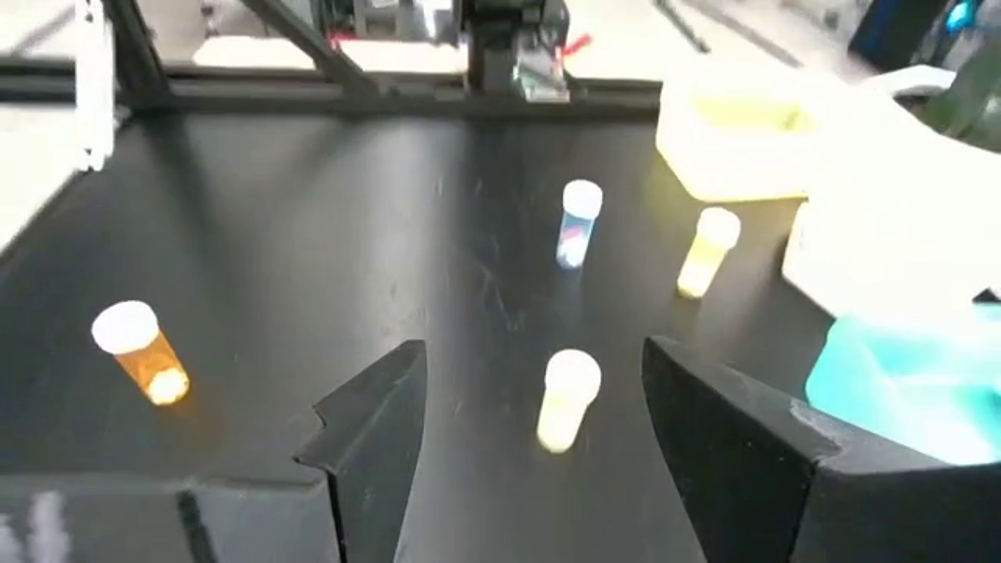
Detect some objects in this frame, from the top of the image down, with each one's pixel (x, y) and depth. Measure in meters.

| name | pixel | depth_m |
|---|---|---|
| yellow plastic bin | [734, 132] | 0.527 |
| white plastic bin | [912, 213] | 0.304 |
| turquoise plastic bin | [929, 383] | 0.329 |

